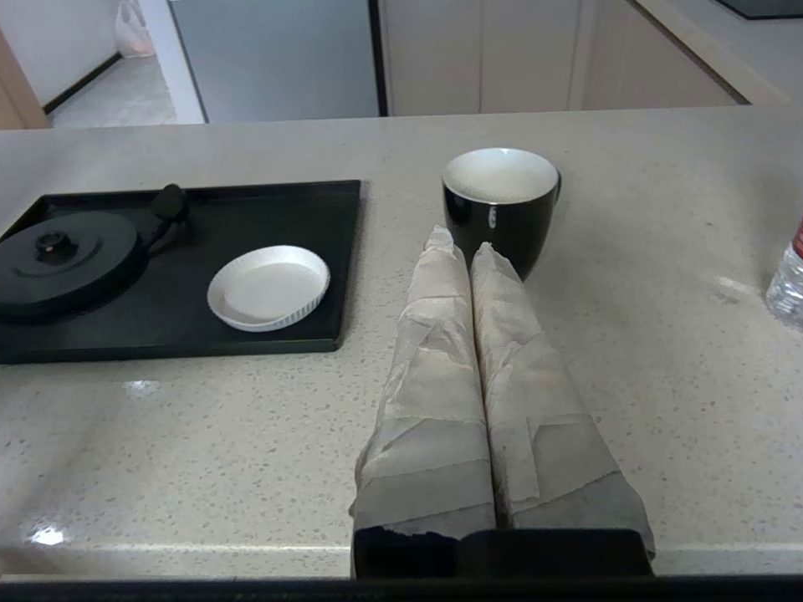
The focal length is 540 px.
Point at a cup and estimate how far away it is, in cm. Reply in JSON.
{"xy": [498, 181], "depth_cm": 45.1}
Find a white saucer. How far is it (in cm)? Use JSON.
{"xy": [268, 287], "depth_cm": 46.8}
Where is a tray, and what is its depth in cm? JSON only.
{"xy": [156, 323], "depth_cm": 44.3}
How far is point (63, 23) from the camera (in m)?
3.375
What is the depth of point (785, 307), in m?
0.409
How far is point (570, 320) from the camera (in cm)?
42.7
